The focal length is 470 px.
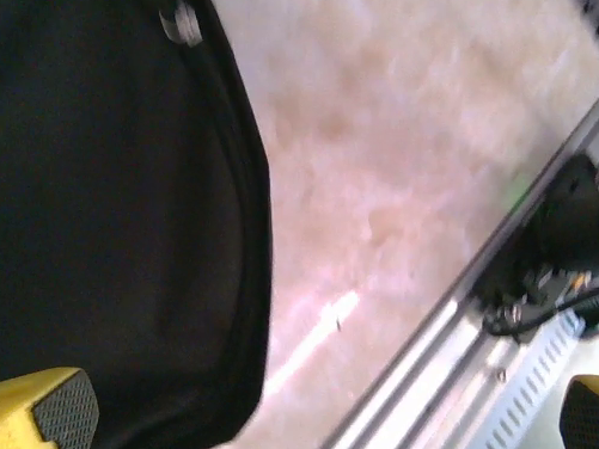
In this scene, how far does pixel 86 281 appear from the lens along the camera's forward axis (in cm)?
24.6

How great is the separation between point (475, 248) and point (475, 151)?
0.084 m

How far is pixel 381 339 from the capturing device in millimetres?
331

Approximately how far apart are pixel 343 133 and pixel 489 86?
16.3 centimetres

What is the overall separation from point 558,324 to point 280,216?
277 mm

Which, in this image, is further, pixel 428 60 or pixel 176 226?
pixel 428 60

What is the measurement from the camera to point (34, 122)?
233 mm

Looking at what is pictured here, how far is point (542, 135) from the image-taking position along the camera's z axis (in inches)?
16.95

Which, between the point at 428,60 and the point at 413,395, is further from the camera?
the point at 428,60

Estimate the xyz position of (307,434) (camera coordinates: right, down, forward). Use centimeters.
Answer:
(0.6, 13.4, 30.0)

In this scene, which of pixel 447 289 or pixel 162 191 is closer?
pixel 162 191

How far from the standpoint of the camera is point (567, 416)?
3.54 inches

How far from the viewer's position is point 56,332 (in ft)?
0.781

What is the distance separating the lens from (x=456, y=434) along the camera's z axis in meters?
0.345

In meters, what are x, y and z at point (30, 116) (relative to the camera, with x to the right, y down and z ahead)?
(-0.130, -0.052, 0.232)

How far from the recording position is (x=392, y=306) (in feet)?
1.111

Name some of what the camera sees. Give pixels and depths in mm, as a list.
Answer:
- bag (92,173): 246 mm

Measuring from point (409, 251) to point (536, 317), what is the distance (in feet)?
0.431
